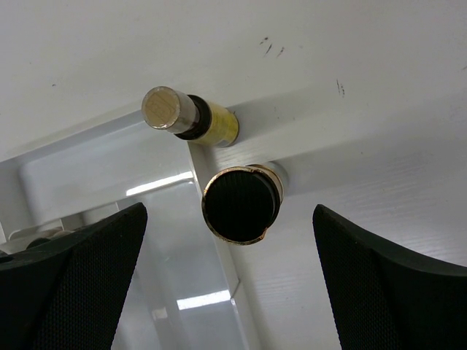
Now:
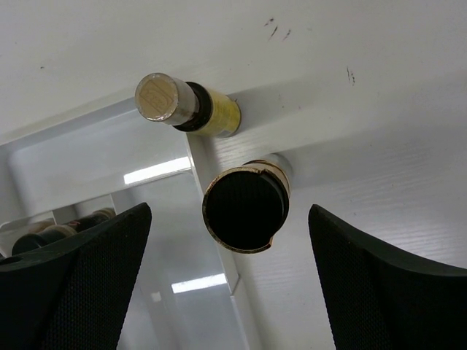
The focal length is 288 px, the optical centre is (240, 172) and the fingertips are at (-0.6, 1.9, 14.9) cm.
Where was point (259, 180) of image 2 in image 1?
[252, 179]
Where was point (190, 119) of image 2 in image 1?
[190, 128]
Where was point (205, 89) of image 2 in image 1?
[205, 101]
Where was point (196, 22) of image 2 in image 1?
[197, 41]
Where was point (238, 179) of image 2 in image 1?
[234, 178]
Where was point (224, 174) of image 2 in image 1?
[220, 173]
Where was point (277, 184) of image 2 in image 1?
[269, 183]
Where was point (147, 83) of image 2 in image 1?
[152, 95]
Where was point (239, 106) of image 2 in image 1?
[237, 117]
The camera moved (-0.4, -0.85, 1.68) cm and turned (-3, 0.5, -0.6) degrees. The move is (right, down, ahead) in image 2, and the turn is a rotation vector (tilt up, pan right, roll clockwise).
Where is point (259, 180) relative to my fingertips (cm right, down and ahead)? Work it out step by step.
In image 1: (252, 179)
Lens distortion: small
Without the rotation = (252, 179) rotated by (3, -0.5, 0.6) degrees = (249, 164)
Parallax in y = 164 − 180 = -16 px
Pixels from centre = 164 − 172 = -8 px
Depth = (focal length × move down − pixels from centre × move ahead) / parallax = (288 × (-0.85) − (-8) × 1.68) / (-16) = (-244.8 − (-13.44)) / (-16) = -231.36 / (-16) = 14.5 cm
Right of the camera = (x − centre x) × depth / focal length = (259 − 240) × 14.5 / 288 = 1.0 cm
Down from the camera = (y − centre y) × depth / focal length = (180 − 172) × 14.5 / 288 = 0.4 cm
Offset = (right, down, depth) − fingertips = (1.0, 0.4, 14.5) − (-0.6, 1.9, 14.9) = (1.6, -1.5, -0.4) cm
If I closed now, would that point be between the fingertips? maybe
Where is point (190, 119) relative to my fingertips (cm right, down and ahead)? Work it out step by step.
In image 1: (190, 128)
Lens distortion: small
Without the rotation = (190, 128) rotated by (3, -0.5, 0.6) degrees = (187, 112)
Parallax in y = 112 − 119 = -7 px, too small to triangulate
Depth ≈ 18.9 cm
Right of the camera = (x − centre x) × depth / focal length = (190 − 240) × 18.9 / 288 = -3.3 cm
Down from the camera = (y − centre y) × depth / focal length = (119 − 172) × 18.9 / 288 = -3.5 cm
Offset = (right, down, depth) − fingertips = (-3.3, -3.5, 18.9) − (-0.6, 1.9, 14.9) = (-2.7, -5.4, 4.0) cm
If I closed now, would that point be between the fingertips? no
